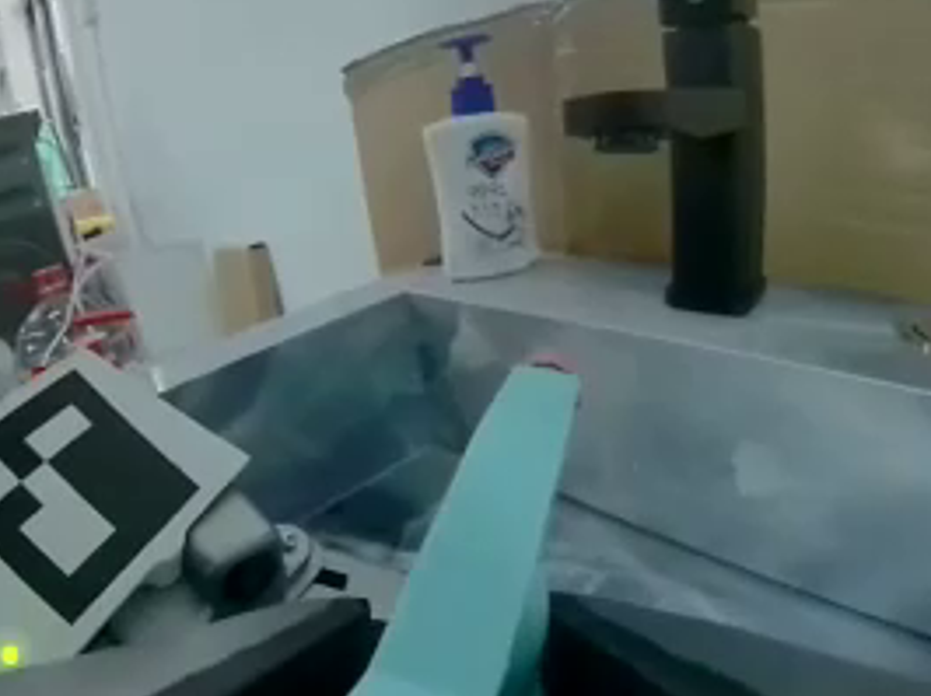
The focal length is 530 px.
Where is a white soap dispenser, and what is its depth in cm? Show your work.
Location: (477, 155)
Edge pixels: (432, 163), (525, 149)
Size in the image = √((525 - 432)² + (163 - 149)²) = 94 px
Real size ≈ 6.9 cm
Distance = focal length · real size / size in the image = 530 · 6.9 / 94 = 38.9 cm
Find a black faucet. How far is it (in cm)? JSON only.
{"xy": [712, 120], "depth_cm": 20.0}
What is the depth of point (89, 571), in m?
0.109
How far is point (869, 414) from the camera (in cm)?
19.4
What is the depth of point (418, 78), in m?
0.511
